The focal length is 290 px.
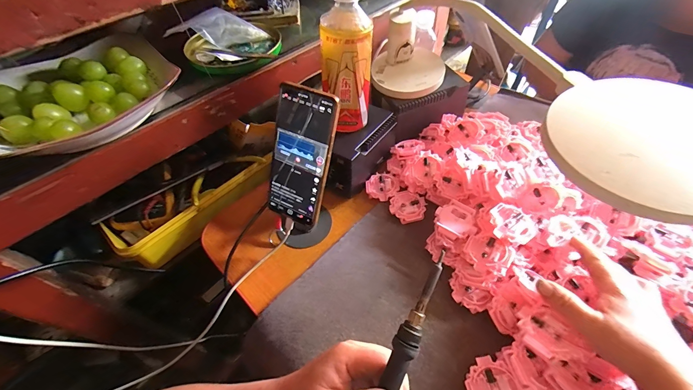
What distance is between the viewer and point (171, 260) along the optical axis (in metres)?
0.481

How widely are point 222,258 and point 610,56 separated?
97.5cm

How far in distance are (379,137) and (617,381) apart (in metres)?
0.386

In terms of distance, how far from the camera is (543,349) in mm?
275

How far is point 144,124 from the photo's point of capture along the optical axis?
0.324 metres

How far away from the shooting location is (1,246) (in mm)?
284

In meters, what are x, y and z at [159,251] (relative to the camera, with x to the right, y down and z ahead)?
(-0.286, 0.086, 0.446)

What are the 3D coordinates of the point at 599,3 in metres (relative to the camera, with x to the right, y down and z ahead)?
(0.629, -0.476, 0.728)

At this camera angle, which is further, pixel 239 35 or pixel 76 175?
pixel 239 35

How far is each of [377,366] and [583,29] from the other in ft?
3.222

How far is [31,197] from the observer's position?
0.279 m

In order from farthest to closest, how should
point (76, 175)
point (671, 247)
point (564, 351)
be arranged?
point (671, 247) > point (76, 175) > point (564, 351)

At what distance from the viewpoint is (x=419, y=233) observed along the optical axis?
1.383 feet

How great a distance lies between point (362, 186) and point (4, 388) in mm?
673

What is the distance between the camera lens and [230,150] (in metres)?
0.523

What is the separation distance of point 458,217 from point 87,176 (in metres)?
0.433

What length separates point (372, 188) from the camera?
473 mm

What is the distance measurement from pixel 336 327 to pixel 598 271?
28.4cm

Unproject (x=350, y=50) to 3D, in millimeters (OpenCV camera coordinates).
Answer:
(5, -176, 356)

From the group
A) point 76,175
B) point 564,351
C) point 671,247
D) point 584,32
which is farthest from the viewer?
point 584,32

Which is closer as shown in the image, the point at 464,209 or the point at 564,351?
the point at 564,351

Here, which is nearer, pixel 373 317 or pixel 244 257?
pixel 373 317

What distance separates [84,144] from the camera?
28.0 centimetres
